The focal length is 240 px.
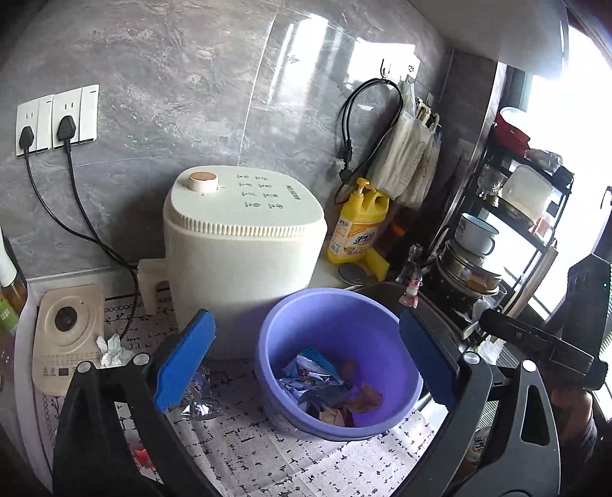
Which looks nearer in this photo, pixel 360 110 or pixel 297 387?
pixel 297 387

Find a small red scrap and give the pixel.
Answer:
(143, 457)

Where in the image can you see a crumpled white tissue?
(111, 350)

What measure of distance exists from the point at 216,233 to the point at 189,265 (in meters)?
0.050

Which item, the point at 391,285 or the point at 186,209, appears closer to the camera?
the point at 186,209

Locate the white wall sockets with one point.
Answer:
[57,118]

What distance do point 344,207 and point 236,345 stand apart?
1.320ft

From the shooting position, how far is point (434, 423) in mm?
296

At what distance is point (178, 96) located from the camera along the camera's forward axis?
26.9cm

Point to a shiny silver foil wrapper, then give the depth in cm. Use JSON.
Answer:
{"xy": [199, 397], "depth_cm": 24.7}

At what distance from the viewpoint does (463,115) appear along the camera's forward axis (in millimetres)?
525

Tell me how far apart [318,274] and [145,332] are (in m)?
0.423

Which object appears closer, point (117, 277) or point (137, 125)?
point (137, 125)

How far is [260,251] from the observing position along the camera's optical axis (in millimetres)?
231

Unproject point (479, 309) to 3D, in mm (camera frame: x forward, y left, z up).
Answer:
(576, -550, -204)

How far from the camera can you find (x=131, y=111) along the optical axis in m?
0.236

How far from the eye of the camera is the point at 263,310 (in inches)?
11.08

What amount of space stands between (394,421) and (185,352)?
20.5 centimetres

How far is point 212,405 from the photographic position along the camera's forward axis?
0.250m

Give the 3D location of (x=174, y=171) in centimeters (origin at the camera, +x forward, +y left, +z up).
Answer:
(34.0, 22.0, 12.4)

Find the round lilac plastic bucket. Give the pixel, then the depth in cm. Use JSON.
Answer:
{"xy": [397, 386], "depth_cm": 23.7}

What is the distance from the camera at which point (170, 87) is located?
0.251m
